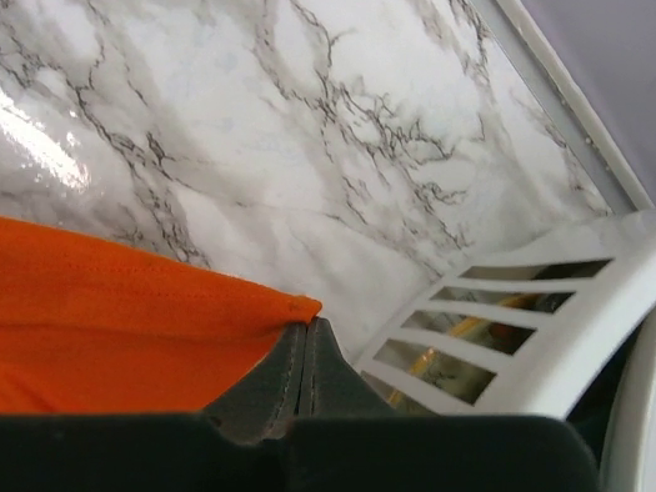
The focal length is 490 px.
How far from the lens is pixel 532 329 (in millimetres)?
166

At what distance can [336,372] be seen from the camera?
3.89 inches

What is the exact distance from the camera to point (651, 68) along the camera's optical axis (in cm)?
29.9

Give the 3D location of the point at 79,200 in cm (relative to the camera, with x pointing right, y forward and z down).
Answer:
(-11.7, 23.1, -2.1)

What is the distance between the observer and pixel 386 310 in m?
0.29

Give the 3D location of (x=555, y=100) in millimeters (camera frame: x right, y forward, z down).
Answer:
(151, 327, -97)

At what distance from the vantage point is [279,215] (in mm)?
263

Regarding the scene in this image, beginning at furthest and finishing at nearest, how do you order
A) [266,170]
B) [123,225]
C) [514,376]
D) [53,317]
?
[266,170]
[123,225]
[53,317]
[514,376]

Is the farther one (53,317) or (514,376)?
(53,317)

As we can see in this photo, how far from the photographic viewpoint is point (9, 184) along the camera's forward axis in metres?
0.22

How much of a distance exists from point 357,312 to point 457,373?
107mm

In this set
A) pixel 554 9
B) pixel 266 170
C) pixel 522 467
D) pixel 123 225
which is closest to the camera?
pixel 522 467

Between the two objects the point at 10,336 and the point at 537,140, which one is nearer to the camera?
the point at 10,336

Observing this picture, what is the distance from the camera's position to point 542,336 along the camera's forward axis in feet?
0.50

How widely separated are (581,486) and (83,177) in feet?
0.80

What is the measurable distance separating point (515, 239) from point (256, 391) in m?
0.27

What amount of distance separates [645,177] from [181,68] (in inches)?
12.72

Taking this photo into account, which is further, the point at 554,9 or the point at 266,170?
the point at 554,9

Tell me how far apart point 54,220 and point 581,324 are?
0.724 feet

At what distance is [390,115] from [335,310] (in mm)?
116

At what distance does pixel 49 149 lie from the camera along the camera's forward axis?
22.6 centimetres

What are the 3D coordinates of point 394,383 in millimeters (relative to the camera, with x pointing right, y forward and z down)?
(28, 206, 59)

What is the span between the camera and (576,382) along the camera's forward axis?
0.416ft
